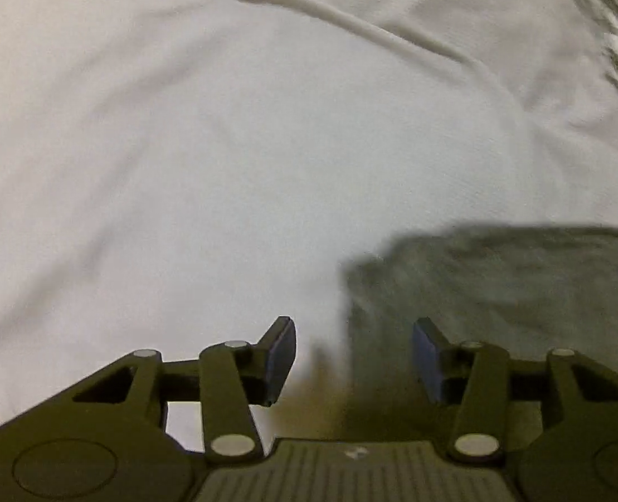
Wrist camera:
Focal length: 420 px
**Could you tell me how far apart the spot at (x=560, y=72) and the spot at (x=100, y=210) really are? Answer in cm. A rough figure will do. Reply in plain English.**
The distance is about 32 centimetres.

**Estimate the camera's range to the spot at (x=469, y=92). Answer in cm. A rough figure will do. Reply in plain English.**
I'd say 23 centimetres.

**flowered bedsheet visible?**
no

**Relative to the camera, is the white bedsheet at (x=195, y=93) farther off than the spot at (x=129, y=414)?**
yes

